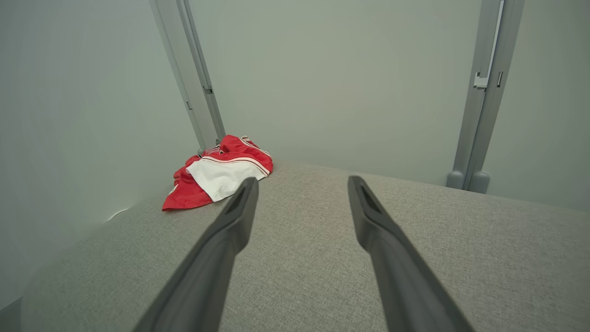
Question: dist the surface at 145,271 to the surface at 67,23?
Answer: The distance is about 0.669m.

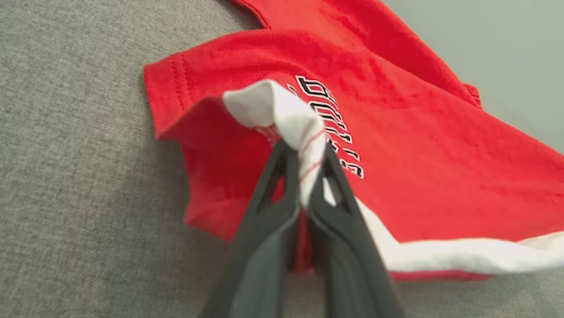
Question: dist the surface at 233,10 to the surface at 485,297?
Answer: The distance is about 0.221m.

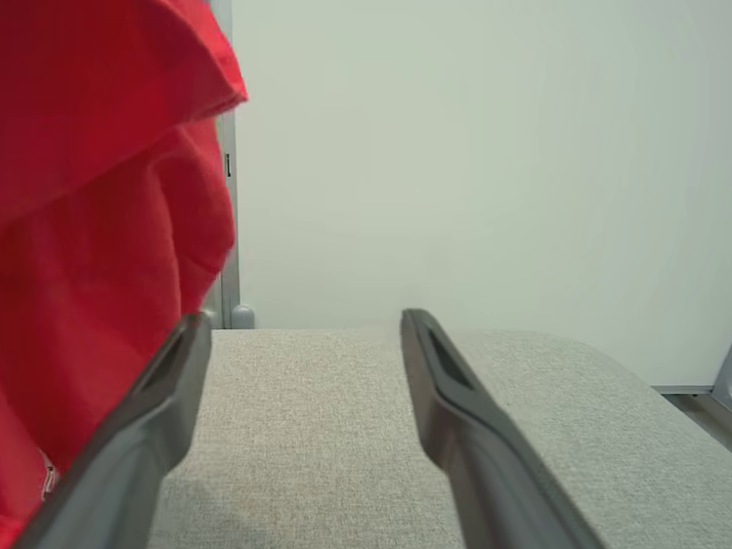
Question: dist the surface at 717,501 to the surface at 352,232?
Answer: The distance is about 0.495m.

